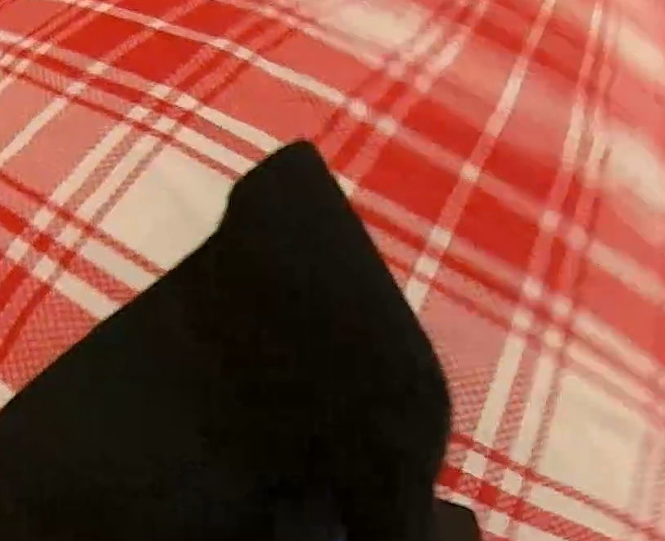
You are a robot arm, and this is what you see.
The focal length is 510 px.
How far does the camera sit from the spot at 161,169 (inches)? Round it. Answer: 7
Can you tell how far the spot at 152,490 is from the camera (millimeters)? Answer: 110
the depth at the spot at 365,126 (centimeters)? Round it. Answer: 20
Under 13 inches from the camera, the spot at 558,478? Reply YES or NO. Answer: YES.
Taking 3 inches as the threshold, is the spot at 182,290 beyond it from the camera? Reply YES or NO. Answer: YES.
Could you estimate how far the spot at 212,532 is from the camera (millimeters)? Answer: 106
